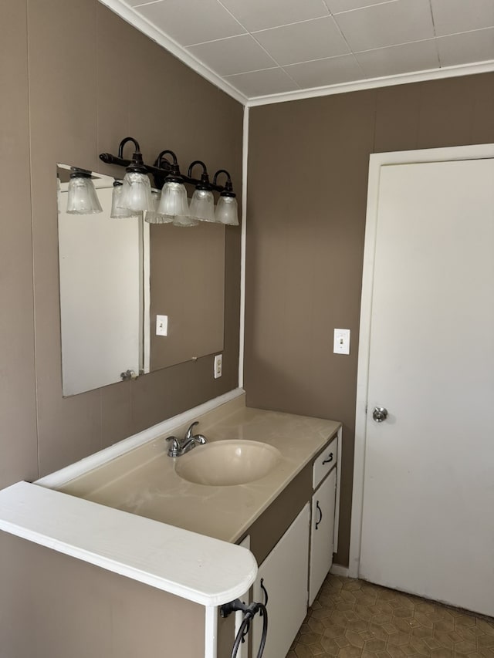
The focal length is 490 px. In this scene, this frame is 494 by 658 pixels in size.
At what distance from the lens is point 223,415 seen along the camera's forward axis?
240cm

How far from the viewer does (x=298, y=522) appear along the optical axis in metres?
1.89

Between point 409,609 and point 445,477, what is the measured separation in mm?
634

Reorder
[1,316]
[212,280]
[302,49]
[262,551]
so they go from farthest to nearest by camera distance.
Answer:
1. [212,280]
2. [302,49]
3. [262,551]
4. [1,316]

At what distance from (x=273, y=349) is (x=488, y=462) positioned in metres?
1.11

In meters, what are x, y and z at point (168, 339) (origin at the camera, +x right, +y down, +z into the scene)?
(-0.32, 0.04, 2.02)

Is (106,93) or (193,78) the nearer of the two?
(106,93)

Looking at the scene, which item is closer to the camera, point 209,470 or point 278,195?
point 209,470

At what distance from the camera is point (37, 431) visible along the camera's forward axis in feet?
4.71

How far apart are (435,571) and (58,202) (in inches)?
87.8

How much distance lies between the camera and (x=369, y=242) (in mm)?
2264

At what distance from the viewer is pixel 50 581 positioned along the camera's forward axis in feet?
4.15

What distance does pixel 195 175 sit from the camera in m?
2.10

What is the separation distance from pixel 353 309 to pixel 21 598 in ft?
5.65

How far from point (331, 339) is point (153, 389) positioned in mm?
936

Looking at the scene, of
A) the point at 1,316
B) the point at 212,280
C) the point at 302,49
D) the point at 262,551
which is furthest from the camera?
the point at 212,280

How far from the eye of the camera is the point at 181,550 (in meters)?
1.13

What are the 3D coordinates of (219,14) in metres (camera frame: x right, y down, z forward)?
(-0.09, -1.07, 1.66)

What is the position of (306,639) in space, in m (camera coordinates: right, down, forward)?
(0.25, 1.31, 2.05)

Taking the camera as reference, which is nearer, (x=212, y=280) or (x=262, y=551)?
(x=262, y=551)

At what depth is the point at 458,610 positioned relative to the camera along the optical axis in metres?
2.23

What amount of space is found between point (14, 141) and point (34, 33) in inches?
12.3

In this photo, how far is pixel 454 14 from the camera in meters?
1.64
